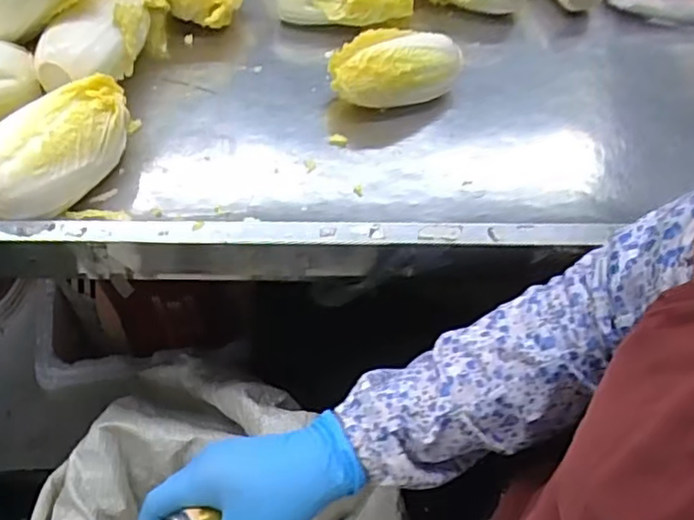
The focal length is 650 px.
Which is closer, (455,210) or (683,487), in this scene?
(683,487)

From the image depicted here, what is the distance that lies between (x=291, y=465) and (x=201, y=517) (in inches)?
2.47

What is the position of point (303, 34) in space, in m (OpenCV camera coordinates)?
(-0.045, -0.215, 0.658)

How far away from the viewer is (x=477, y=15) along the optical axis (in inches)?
26.82

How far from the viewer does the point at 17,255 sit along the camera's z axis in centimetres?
45.6

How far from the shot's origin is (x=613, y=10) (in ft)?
2.282

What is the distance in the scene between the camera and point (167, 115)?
0.576 metres

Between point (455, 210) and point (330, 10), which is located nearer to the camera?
point (455, 210)

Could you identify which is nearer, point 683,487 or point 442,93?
point 683,487

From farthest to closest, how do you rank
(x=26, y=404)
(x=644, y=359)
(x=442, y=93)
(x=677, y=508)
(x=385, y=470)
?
(x=26, y=404) > (x=442, y=93) > (x=385, y=470) > (x=644, y=359) > (x=677, y=508)

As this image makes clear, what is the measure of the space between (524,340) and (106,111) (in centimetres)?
34.3

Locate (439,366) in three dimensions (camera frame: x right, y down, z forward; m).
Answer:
(0.057, 0.068, 0.418)

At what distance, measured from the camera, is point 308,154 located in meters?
0.556

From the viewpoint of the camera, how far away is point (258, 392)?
23.51 inches

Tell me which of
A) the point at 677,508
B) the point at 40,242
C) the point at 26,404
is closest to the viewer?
the point at 677,508

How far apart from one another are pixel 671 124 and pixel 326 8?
31.7 cm

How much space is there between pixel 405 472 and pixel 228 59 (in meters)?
0.427

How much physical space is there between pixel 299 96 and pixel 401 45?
9.9 centimetres

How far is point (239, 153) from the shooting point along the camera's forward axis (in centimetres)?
55.0

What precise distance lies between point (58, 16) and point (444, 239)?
0.357 meters

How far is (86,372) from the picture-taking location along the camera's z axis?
0.775 meters

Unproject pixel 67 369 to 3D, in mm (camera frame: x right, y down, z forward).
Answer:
(-352, 137, 772)

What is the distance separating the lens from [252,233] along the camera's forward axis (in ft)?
1.523
